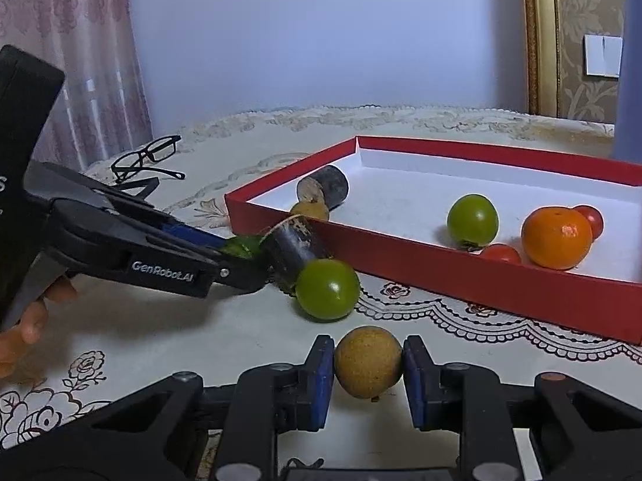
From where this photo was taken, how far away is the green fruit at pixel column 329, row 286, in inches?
8.9 inches

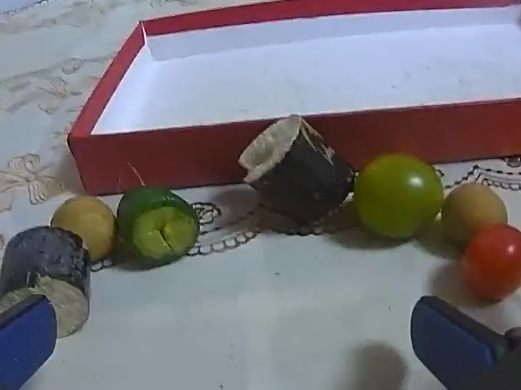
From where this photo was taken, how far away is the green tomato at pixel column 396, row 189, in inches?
7.7 inches

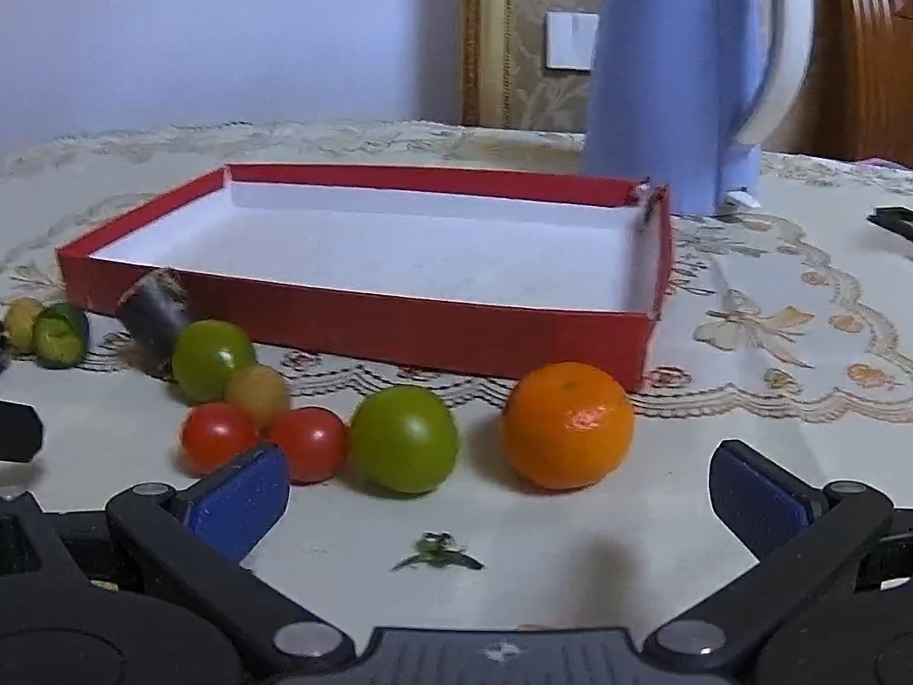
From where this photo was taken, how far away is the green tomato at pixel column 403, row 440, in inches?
7.5 inches

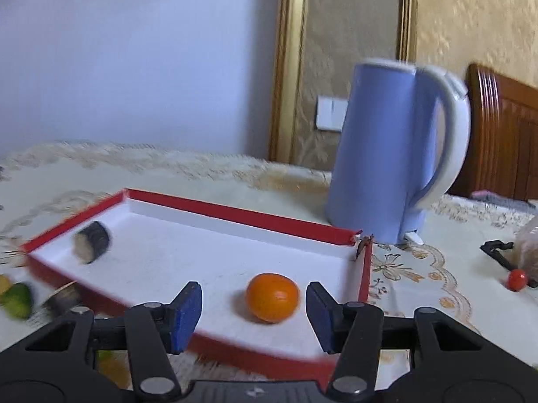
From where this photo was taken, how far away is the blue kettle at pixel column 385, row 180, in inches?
15.1 inches

